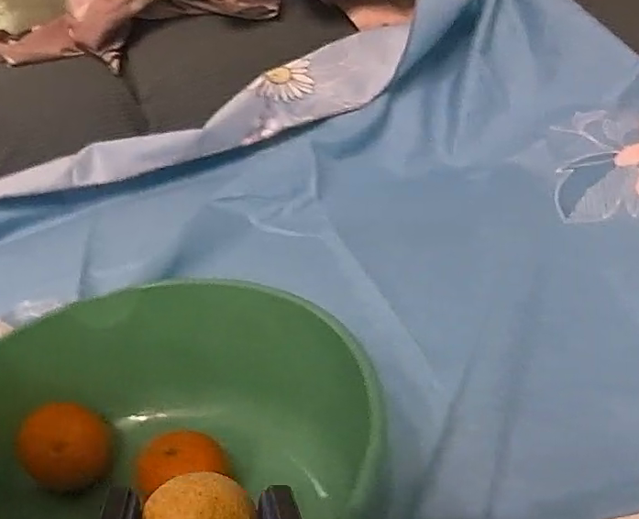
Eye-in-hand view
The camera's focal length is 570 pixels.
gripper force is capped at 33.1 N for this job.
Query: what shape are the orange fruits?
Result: round, like balls
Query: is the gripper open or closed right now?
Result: it's open, with its two dark tips spread apart on either side of a yellowish fruit.
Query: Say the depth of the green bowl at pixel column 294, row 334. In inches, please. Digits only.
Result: 9.4
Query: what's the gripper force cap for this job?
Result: 33.1 N
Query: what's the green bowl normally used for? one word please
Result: holding
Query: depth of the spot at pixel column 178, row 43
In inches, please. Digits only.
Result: 24.3
